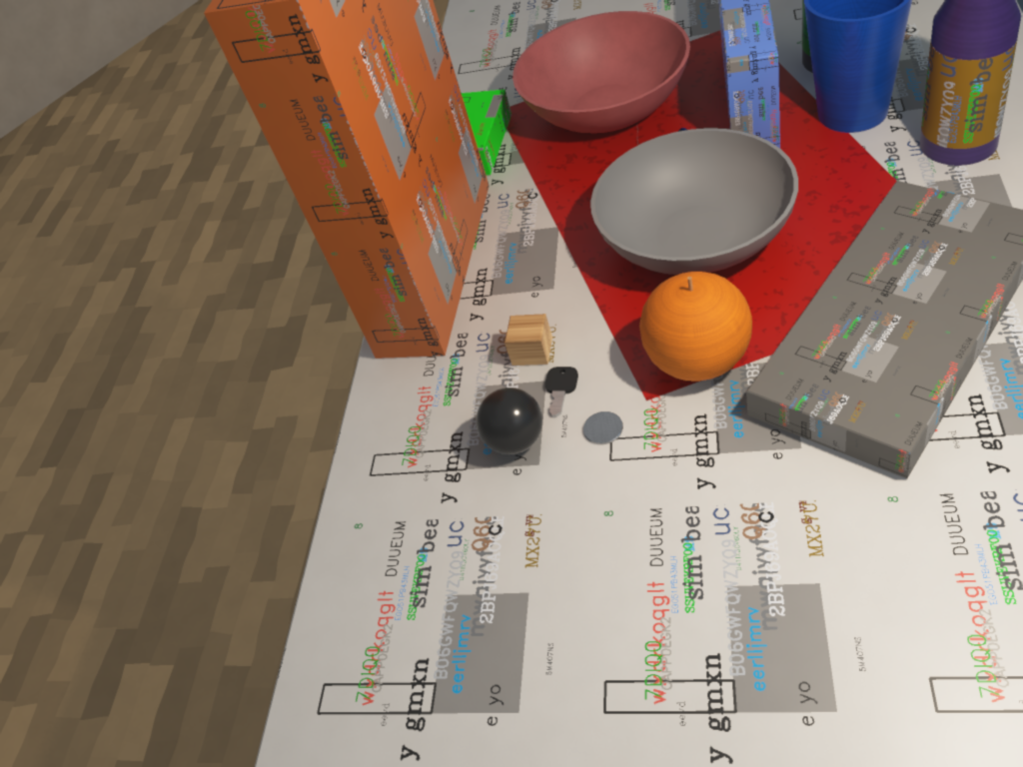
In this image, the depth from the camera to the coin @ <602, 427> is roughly 61 centimeters.
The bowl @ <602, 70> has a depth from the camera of 87 centimeters.
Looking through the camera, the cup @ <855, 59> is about 69 centimeters away.
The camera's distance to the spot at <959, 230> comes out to 62 centimeters.
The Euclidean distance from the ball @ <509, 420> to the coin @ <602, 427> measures 7 centimeters.
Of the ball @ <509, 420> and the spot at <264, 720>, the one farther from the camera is the spot at <264, 720>.
